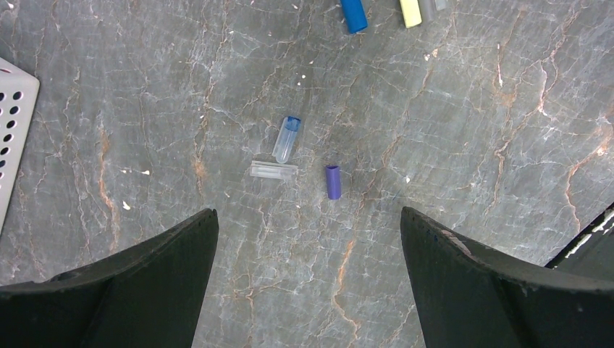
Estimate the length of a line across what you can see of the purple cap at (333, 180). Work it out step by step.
Real size ≈ 3.2 cm
Endpoints: (332, 165), (335, 200)
Size in the image = sqrt((335 - 332)^2 + (200 - 165)^2) = 35 px
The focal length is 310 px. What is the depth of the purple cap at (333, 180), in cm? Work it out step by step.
Depth = focal length * real size / size in the image = 310 * 3.2 / 35 = 28.3 cm
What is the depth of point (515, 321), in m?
0.065
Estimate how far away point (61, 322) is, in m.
0.056
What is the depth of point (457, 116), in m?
0.268
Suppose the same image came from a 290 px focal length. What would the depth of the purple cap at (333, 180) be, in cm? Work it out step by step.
Depth = focal length * real size / size in the image = 290 * 3.2 / 35 = 26.5 cm
